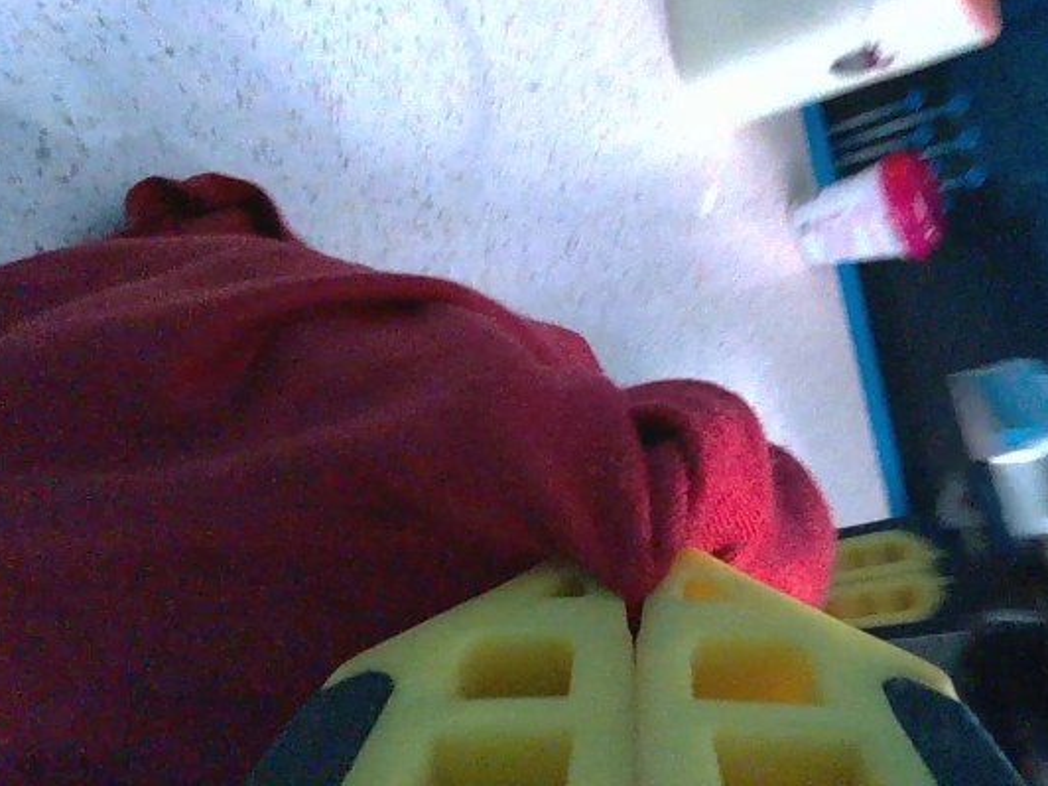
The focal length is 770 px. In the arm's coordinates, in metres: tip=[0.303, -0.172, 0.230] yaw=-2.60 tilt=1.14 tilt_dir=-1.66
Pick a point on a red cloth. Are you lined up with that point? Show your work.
Red cloth: at (304, 530)
Spot straight below the gripper: (45, 587)
Error right in the picture ≈ -0.021 m, ignoring height (the point only appears right of the landing spot because of the viewpoint)
Error up in the picture ≈ 0.008 m
Picture right, in the arm's axes = (cos(yaw), sin(yaw)) = (cos(-2.60), sin(-2.60)) = (-0.857, -0.516)
Picture up, in the arm's axes = (-sin(yaw), cos(yaw)) = (0.516, -0.857)
Move = error right × picture right + error up × picture up = -0.021 × (-0.857, -0.516) + 0.008 × (0.516, -0.857) = (0.022, 0.004) m
Goal = tip + move = (0.303, -0.172) + (0.022, 0.004) = (0.325, -0.168) m
Distance to move = √(0.022² + 0.004²) = 0.022 m
Lined up (within 0.02 m)? 0.022 ≥ 0.02, so no
